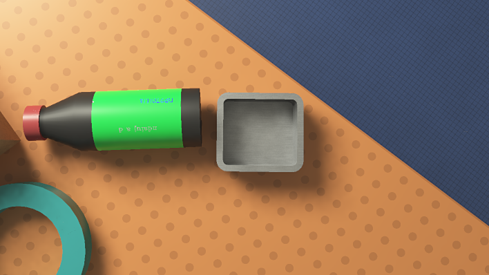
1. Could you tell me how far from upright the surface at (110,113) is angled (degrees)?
81°
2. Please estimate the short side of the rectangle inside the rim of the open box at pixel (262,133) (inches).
2 inches
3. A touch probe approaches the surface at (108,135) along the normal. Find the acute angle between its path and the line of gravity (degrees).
33°
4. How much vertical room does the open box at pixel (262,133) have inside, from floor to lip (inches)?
1 inch
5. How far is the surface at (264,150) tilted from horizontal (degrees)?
0°
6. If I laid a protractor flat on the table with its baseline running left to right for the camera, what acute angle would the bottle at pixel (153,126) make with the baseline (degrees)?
2°
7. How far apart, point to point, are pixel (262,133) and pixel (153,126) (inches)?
4 inches
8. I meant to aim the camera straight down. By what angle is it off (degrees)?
3°
